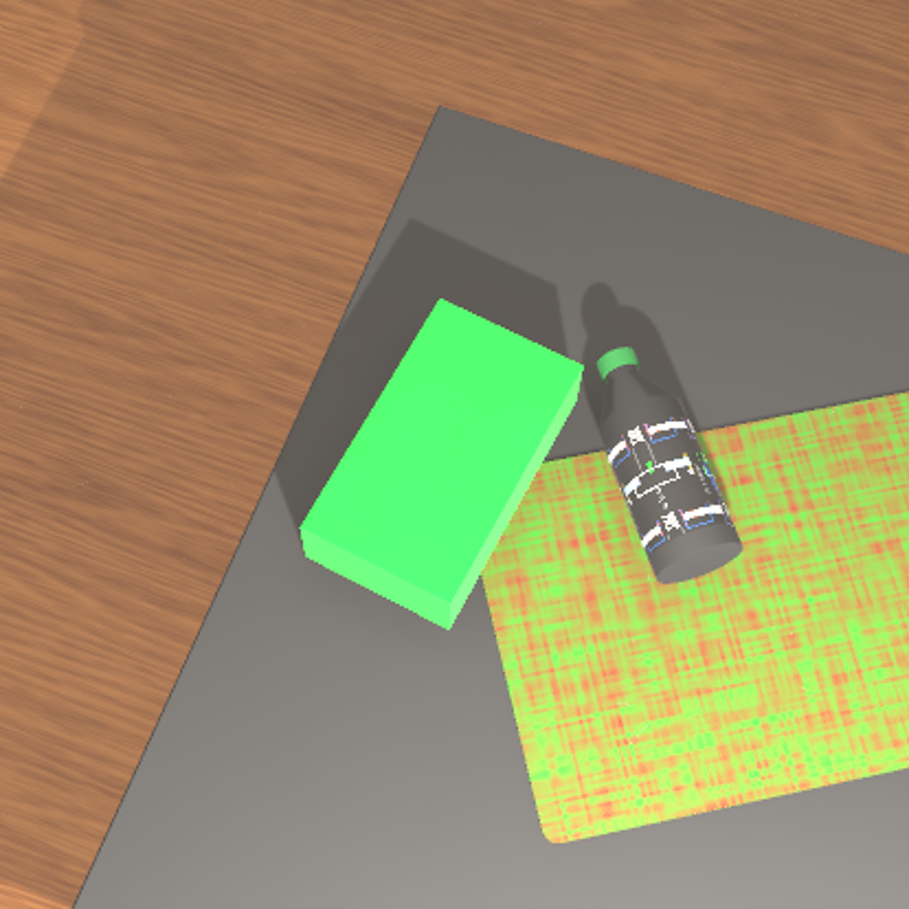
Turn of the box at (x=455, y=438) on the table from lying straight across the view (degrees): 62
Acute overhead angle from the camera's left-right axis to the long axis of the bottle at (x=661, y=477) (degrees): 72
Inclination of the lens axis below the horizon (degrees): 66
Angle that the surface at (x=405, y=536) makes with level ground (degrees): 0
